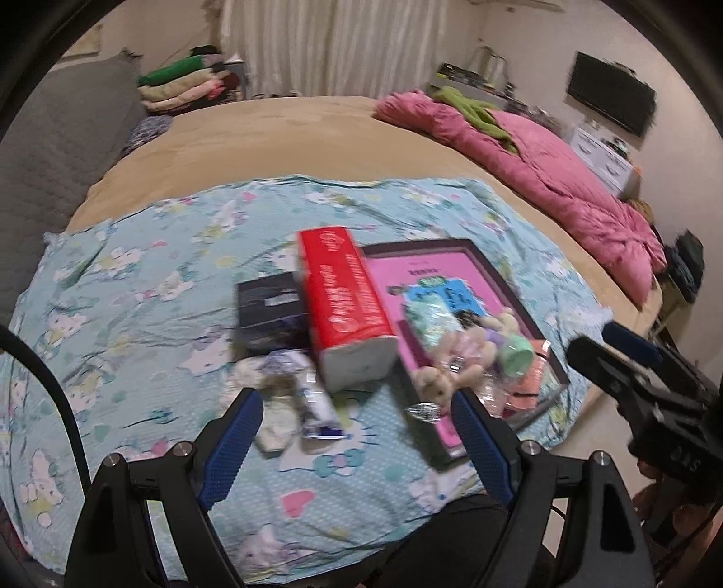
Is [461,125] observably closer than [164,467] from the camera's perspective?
No

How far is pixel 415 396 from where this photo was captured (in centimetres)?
28.2

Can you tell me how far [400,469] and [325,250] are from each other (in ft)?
0.833

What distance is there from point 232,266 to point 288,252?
9.5 centimetres

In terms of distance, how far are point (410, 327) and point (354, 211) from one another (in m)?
0.298

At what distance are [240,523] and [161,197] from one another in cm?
66.4

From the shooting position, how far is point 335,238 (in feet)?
1.080

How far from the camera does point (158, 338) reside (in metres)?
0.302

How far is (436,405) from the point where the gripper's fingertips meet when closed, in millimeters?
164

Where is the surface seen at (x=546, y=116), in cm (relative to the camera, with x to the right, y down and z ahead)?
(168.3, -179.2, 156.1)

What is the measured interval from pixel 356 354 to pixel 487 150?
910mm

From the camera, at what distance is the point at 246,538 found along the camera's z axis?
18.5 cm

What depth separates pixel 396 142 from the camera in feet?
2.701

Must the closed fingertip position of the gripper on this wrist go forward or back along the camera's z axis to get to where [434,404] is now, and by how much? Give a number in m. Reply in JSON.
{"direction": "forward", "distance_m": 0.133}

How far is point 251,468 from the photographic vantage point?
0.231m

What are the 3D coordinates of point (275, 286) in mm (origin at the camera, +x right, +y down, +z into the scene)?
(-95, -33, 304)

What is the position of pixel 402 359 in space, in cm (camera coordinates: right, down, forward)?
(4.7, 4.6, 29.3)

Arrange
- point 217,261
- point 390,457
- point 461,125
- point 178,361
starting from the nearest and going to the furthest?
1. point 390,457
2. point 178,361
3. point 217,261
4. point 461,125

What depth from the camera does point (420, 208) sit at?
55.6 centimetres

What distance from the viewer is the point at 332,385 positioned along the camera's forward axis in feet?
0.939

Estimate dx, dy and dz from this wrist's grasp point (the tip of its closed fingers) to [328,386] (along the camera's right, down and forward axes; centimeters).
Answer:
(-3.2, 3.9, 15.5)

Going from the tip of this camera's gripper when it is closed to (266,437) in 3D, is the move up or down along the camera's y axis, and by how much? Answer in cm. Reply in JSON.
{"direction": "down", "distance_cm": 8.3}

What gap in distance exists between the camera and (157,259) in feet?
1.259

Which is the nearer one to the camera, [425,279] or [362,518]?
[362,518]

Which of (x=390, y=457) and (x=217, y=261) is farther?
(x=217, y=261)

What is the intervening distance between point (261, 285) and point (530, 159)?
3.391ft

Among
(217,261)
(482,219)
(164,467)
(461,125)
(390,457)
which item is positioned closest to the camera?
(164,467)
